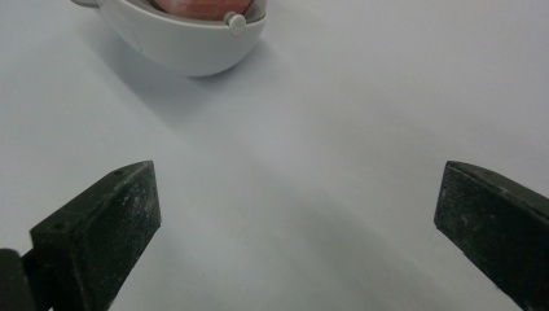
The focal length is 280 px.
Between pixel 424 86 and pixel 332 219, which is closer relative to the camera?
pixel 332 219

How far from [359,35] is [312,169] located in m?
0.109

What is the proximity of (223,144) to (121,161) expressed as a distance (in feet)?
0.195

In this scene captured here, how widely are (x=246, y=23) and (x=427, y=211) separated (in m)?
0.131

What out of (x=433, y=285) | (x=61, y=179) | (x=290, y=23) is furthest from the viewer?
(x=290, y=23)

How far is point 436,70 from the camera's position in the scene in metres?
0.178

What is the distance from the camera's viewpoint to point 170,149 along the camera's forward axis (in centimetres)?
16.2

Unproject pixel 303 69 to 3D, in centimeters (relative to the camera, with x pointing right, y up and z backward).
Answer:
(1.9, 5.6, -18.5)

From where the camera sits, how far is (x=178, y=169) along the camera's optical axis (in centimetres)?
15.6

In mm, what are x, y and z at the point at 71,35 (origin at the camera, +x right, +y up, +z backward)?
(-154, 91, -213)

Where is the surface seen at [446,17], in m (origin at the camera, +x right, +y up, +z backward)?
(0.123, 0.098, -0.200)

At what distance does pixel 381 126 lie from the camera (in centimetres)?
16.2

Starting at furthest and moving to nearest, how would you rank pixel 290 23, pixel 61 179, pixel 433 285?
pixel 290 23 → pixel 61 179 → pixel 433 285

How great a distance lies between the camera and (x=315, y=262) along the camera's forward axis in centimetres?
13.1

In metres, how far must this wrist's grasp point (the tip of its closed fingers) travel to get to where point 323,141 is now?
0.052

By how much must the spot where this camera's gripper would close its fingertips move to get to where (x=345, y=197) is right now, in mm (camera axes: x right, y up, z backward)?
(27, -15, -31)

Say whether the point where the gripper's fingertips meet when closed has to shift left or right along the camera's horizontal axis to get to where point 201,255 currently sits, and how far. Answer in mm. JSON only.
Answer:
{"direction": "left", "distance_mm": 44}

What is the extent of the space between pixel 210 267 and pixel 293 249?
0.131 feet

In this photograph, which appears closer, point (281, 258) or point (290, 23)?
point (281, 258)

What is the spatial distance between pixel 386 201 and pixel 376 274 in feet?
0.116

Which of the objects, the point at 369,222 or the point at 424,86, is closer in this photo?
the point at 369,222

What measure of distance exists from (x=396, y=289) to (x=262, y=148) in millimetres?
95

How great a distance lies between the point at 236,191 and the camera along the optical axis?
5.85 inches

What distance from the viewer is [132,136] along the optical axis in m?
0.168

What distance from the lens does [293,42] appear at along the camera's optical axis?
19.7cm

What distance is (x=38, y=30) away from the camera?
21.8 cm

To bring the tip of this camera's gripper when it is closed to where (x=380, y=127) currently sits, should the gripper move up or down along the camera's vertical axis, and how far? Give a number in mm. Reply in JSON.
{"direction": "up", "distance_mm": 22}
